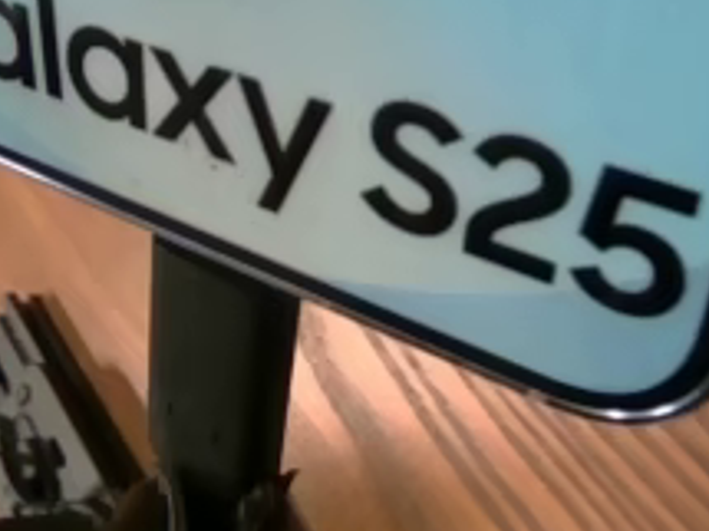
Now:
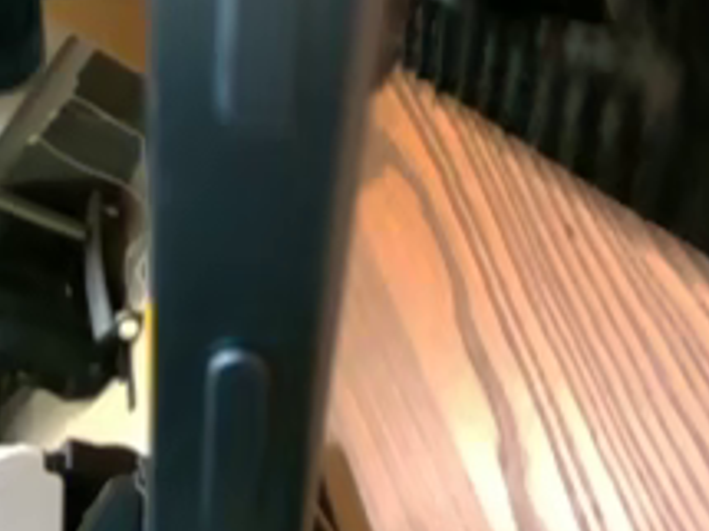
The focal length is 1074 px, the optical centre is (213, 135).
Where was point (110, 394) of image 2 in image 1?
out of view
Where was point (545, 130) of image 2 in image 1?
moved
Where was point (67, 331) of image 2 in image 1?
out of view
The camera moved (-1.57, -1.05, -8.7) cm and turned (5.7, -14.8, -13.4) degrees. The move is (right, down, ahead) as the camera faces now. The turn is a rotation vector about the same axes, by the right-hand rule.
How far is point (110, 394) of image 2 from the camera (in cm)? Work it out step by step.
Match in image 1: out of view, so can't triangulate
Depth ~ 247.8 cm
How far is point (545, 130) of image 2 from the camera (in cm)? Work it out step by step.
Match in image 1: it moved, so can't triangulate
Depth ~ 10.1 cm
